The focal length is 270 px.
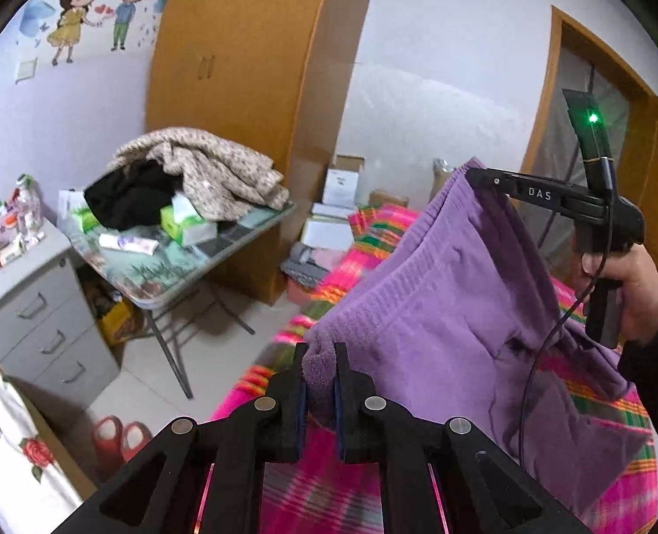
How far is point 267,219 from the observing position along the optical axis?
2.432ft

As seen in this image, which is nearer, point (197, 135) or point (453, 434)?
point (453, 434)

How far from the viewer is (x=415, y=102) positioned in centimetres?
111.2

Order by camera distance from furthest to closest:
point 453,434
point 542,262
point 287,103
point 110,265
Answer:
point 287,103, point 110,265, point 542,262, point 453,434

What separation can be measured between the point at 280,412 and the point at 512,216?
275 millimetres

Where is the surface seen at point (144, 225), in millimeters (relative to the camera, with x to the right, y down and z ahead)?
(-476, -115, 583)

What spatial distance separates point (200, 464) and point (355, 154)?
1.46 m

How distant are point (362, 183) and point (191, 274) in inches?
43.98

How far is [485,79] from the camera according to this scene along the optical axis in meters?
0.92

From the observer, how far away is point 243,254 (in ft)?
3.80

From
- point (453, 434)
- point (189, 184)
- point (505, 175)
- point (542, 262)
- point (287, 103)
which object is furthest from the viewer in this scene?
point (287, 103)

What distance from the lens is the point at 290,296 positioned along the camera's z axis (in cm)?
128.7

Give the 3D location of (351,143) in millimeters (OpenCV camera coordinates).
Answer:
(119, -649, 1326)

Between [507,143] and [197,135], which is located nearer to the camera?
[197,135]

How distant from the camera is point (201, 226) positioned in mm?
563

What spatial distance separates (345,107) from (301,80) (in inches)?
22.74

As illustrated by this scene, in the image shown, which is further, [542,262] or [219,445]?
[542,262]

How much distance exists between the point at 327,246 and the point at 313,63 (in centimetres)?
80.9

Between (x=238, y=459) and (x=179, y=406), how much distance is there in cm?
97.0

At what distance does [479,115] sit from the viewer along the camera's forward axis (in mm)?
1027

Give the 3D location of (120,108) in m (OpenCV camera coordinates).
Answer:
(-0.928, -0.734, 0.793)

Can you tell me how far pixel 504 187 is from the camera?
19.0cm

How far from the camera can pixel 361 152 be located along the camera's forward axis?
1331mm
